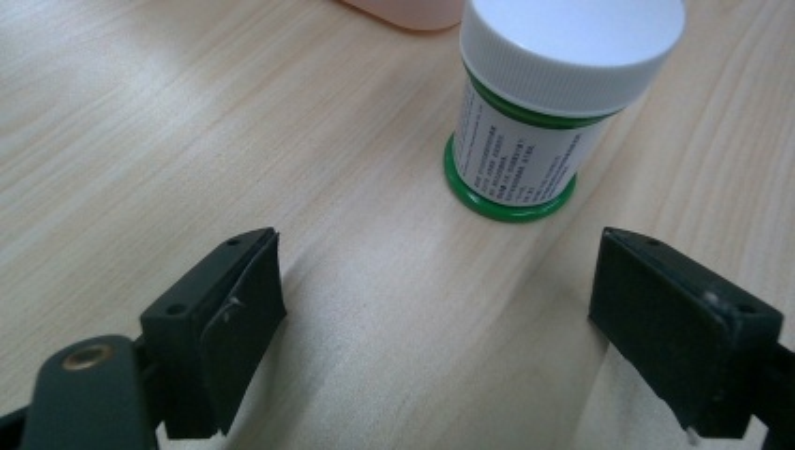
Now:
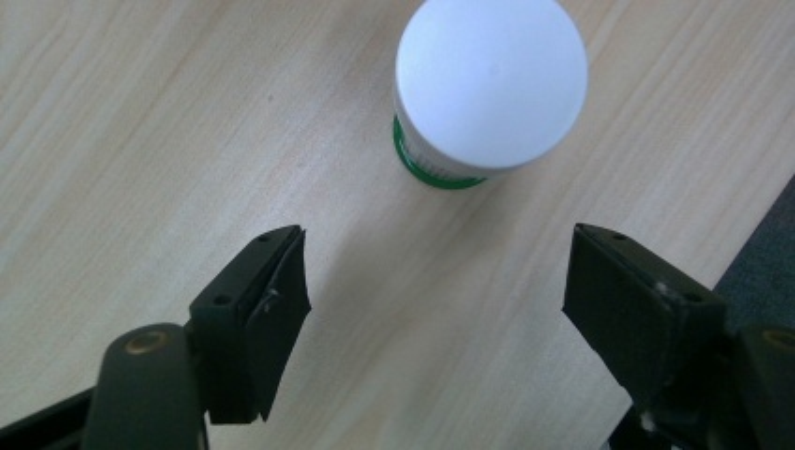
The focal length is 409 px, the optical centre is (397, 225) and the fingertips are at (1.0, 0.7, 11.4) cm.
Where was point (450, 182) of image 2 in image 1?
[520, 204]
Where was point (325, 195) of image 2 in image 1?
[365, 232]
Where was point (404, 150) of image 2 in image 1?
[460, 173]
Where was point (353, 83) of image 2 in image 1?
[398, 127]
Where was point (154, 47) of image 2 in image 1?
[201, 104]
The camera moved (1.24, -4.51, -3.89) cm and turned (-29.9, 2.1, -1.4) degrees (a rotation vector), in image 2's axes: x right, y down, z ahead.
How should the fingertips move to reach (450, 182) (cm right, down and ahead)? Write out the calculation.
Same point in image 1: (520, 204)
Lens distortion: small
Corrected for the turn = (520, 204) rotated by (29.9, -2.1, 1.4) degrees = (528, -33)
Disparity in y = -33 - 182 = -215 px
Pixels from centre = -33 - 225 = -258 px
Depth = (focal length * move down - pixels from centre * move ahead) / disparity = (409 * (-4.51) - (-258) * (-3.89)) / (-215) = (-1844.59 - 1003.62) / (-215) = -2848.21 / (-215) = 13.2 cm
Right of the camera = (x - centre x) * depth / focal length = (450 - 397) * 13.2 / 409 = 1.7 cm
Down from the camera = (y - centre y) * depth / focal length = (182 - 225) * 13.2 / 409 = -1.4 cm
Offset = (right, down, depth) - fingertips = (1.7, -1.4, 13.2) - (1.0, 0.7, 11.4) = (0.7, -2.1, 1.8) cm
Would closing now pinch that exact spot? no
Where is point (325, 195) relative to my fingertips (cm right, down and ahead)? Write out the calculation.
Same point in image 1: (365, 232)
Lens distortion: small
Corrected for the turn = (365, 232) rotated by (29.9, -2.1, 1.4) degrees = (347, -3)
Disparity in y = -3 - 195 = -198 px
Pixels from centre = -3 - 225 = -228 px
Depth = (focal length * move down - pixels from centre * move ahead) / disparity = (409 * (-4.51) - (-228) * (-3.89)) / (-198) = (-1844.59 - 886.92) / (-198) = -2731.51 / (-198) = 13.8 cm
Right of the camera = (x - centre x) * depth / focal length = (325 - 397) * 13.8 / 409 = -2.4 cm
Down from the camera = (y - centre y) * depth / focal length = (195 - 225) * 13.8 / 409 = -1.0 cm
Offset = (right, down, depth) - fingertips = (-2.4, -1.0, 13.8) - (1.0, 0.7, 11.4) = (-3.4, -1.7, 2.4) cm
Would closing now pinch that exact spot? no
